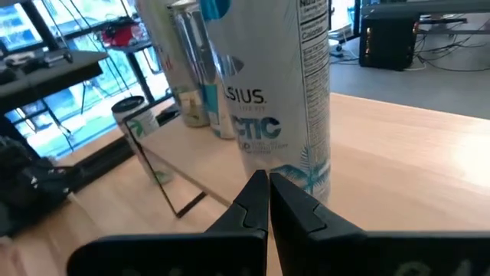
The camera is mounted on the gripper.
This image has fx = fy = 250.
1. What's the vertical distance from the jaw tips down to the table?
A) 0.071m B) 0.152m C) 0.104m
A)
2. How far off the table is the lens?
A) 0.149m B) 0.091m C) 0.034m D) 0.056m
A)
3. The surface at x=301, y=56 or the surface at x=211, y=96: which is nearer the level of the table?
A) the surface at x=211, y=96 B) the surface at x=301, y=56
A)
